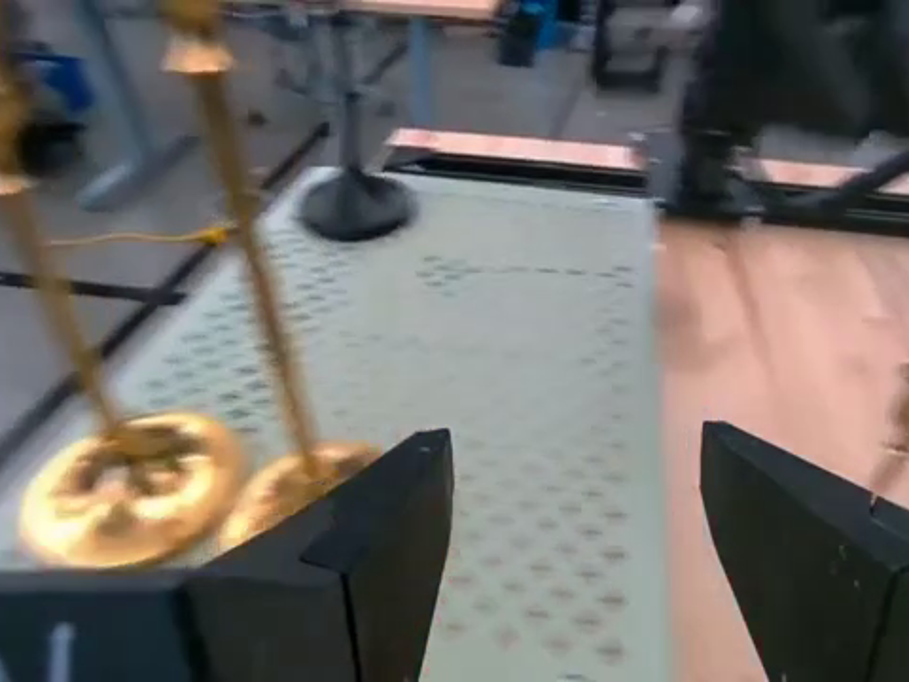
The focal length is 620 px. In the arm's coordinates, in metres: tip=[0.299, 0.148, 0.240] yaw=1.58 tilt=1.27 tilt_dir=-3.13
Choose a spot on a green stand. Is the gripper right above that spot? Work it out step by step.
Green stand: at (540, 379)
Spot straight below the gripper: below the image
Offset right in the image ~ -0.005 m
Offset up in the image ~ 0.128 m
Image right, in the arm's axes = (cos(yaw), sin(yaw)) = (cos(1.58), sin(1.58)) = (-0.009, 1.000)
Image up, in the arm's axes = (-sin(yaw), cos(yaw)) = (-1.000, -0.009)
Move = offset right * image right + offset up * image up = -0.005 * (-0.009, 1.000) + 0.128 * (-1.000, -0.009) = (-0.128, -0.006) m
Goal = tip + move = (0.299, 0.148) + (-0.128, -0.006) = (0.171, 0.142) m
Length of the move = sqrt((-0.128)**2 + (-0.006)**2) = 0.128 m
Lined up (within 0.02 m)? 0.128 >= 0.02, so no
